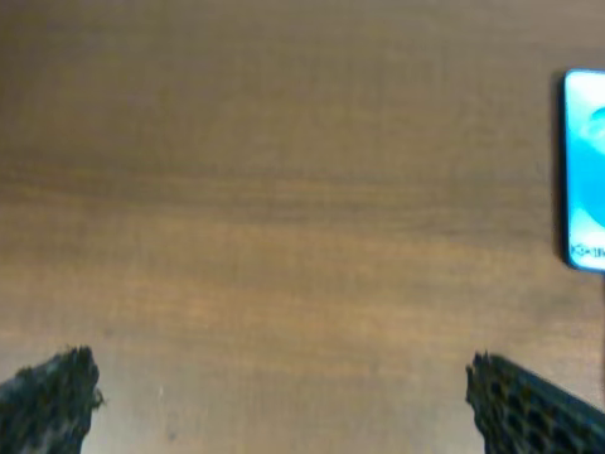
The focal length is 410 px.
**How far away from the viewer does the surface at x=427, y=261 sit (cm)? Tell me briefly.**
Approximately 29 cm.

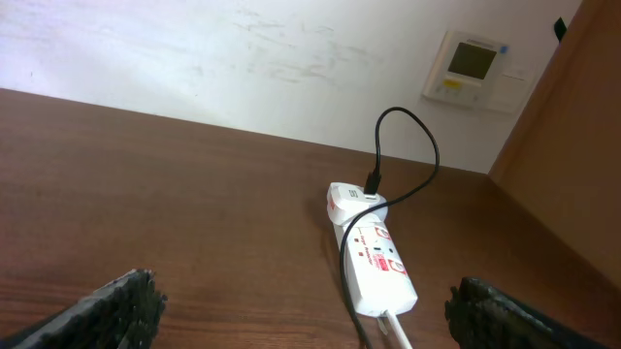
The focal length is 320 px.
**How far away from the viewer does the surface at x=342, y=142 sit (cm)? Tell me briefly.**
Approximately 65 cm.

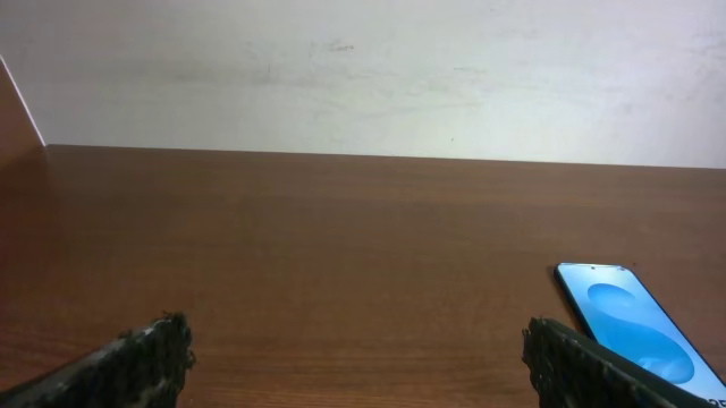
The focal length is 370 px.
**How far away from the viewer does the surface at x=131, y=205 sit (cm)? Tell me briefly.**
Approximately 47 cm.

